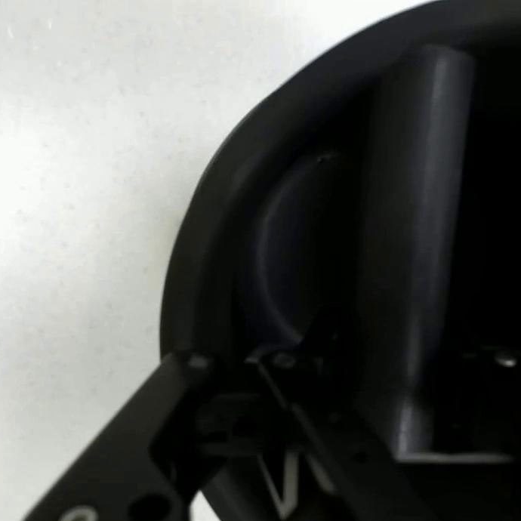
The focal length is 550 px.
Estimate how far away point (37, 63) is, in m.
0.337
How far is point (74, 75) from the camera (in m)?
0.339
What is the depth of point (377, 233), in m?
0.131
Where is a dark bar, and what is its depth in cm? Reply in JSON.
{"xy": [420, 114], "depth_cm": 12.3}
